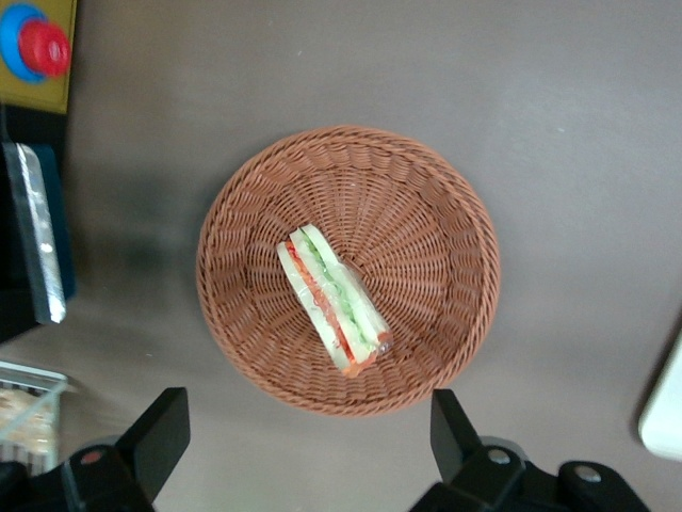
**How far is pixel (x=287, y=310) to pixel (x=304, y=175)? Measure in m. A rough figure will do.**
0.15 m.

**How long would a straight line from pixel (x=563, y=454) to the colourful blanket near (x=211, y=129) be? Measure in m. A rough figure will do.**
This image doesn't seem to have a colourful blanket in it.

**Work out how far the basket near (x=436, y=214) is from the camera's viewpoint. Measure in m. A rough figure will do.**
0.42 m.

